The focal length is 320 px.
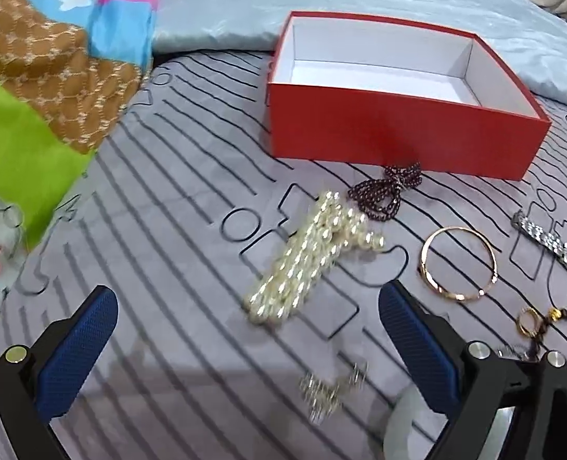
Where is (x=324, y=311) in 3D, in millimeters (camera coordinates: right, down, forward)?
(25, 50, 190)

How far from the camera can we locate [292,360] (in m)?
0.172

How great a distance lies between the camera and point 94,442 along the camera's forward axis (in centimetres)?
13.5

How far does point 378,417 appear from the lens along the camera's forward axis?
0.148 m

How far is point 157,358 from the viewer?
17.2 centimetres

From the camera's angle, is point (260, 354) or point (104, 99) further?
point (104, 99)

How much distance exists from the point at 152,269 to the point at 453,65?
0.400m

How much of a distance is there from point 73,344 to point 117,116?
1.200 feet

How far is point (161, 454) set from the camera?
0.137m

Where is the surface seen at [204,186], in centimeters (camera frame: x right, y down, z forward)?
(-6.6, -3.6, 26.0)

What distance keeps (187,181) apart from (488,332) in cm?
26.1

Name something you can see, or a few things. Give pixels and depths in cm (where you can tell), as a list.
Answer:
- pearl strand (310, 259)
- striped bed sheet (162, 248): 22.2 cm

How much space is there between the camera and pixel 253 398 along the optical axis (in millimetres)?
159

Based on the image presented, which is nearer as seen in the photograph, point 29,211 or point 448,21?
point 29,211

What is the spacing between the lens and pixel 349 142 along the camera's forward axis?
249 millimetres

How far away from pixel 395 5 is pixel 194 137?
519 mm

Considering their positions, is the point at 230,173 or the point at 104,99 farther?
the point at 104,99

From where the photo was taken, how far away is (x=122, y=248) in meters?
0.222
